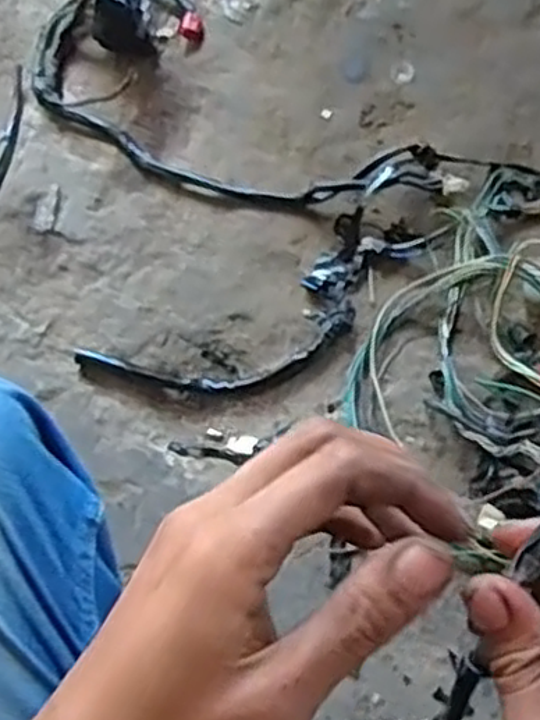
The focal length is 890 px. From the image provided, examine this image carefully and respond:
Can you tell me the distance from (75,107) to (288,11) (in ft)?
0.844

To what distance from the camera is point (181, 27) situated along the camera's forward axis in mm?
1029

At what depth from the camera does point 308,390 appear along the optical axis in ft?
2.825

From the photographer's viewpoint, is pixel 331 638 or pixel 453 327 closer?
pixel 331 638

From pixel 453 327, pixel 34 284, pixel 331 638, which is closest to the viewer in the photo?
pixel 331 638

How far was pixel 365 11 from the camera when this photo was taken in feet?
3.338

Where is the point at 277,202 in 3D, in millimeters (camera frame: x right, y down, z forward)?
(12, -161, 936)

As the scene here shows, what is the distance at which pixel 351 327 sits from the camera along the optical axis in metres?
0.867

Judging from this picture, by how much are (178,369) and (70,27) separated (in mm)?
429

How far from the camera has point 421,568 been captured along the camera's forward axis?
25.7cm

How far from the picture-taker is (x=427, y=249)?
2.887 ft

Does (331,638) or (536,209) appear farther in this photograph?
(536,209)

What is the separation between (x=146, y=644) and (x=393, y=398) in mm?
587

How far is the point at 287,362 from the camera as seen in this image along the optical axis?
0.871 meters

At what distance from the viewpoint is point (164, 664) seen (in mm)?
257

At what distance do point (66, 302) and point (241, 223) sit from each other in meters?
0.190

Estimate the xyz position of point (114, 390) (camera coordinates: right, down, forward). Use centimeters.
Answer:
(-14.3, 3.1, 87.8)

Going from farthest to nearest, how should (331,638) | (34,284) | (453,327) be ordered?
(34,284) → (453,327) → (331,638)

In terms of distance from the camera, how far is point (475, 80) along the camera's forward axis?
960 millimetres

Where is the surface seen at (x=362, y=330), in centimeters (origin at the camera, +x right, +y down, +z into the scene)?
(9.3, -2.8, 86.8)

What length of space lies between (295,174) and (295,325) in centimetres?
17.2

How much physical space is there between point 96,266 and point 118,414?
0.162 meters
